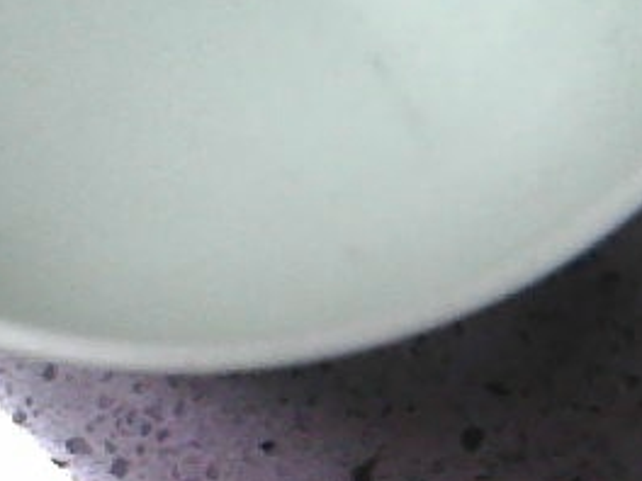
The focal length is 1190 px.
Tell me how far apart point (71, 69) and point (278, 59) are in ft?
0.094

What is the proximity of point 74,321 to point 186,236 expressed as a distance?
0.127 feet

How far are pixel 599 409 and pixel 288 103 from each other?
2.39 inches

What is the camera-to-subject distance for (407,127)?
0.166 meters

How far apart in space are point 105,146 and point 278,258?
3.0cm

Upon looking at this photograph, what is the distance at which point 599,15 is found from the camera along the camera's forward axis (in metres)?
0.154

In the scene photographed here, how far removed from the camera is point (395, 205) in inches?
6.25

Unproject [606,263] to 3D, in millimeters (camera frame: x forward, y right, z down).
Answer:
(169, 40, 3)

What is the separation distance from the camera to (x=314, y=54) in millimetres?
170

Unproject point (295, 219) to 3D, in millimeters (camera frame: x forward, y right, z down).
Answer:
(159, -3, -3)

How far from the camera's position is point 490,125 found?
162 millimetres

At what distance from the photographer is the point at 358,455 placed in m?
0.164

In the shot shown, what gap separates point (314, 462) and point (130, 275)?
0.038 meters

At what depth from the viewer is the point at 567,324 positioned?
168 mm

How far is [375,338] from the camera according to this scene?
0.360 ft

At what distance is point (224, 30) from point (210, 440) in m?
0.058

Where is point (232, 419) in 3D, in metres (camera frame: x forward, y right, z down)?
(0.164, -0.012, 0.025)

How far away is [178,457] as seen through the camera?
0.536 ft
